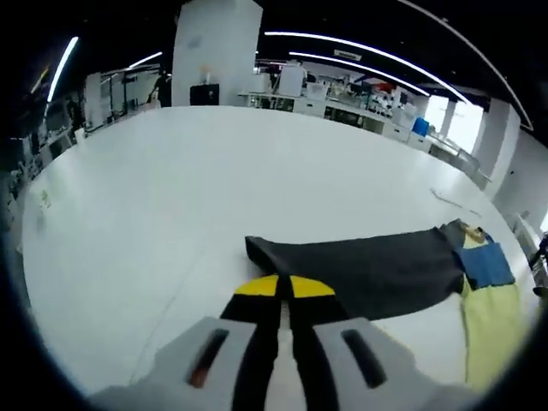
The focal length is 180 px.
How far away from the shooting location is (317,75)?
5.098 metres

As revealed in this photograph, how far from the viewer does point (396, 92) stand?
4725 millimetres

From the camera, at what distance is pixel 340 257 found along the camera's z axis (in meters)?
0.188

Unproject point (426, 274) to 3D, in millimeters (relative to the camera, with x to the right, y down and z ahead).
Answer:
(188, 95, 163)

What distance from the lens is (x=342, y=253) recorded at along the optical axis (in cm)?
19.2

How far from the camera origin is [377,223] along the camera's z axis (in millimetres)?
246

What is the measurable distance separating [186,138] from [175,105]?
2.434m

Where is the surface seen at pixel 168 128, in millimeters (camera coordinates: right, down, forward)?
(-430, -273, 542)

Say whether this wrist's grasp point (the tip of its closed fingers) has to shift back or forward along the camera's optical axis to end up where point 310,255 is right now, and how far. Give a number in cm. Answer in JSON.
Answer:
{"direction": "forward", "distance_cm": 6.2}

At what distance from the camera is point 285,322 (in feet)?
0.415

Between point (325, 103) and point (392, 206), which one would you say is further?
point (325, 103)

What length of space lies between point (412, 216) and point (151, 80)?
535.9cm

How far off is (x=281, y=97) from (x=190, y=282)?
2295 millimetres

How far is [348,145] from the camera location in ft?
1.815

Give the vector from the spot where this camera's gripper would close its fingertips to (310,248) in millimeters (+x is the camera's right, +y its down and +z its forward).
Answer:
(34, 2, 70)

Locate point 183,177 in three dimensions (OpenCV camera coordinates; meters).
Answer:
(-0.174, -0.042, 0.283)

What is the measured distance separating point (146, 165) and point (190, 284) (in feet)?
1.017

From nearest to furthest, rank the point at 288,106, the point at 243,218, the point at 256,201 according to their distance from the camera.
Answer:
the point at 243,218, the point at 256,201, the point at 288,106

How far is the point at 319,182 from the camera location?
1.047ft

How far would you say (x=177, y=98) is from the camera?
200.7 centimetres

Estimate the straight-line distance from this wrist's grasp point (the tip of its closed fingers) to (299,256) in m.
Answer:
0.064

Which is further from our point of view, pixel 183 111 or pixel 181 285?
pixel 183 111

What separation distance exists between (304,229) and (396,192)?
0.256 m

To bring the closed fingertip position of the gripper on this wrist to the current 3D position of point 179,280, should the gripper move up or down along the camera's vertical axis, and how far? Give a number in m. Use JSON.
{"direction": "down", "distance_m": 0.026}

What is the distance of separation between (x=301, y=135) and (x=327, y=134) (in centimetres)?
12.3

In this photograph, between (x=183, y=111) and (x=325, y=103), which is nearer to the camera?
(x=183, y=111)

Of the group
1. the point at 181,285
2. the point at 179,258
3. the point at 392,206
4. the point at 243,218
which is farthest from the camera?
the point at 392,206
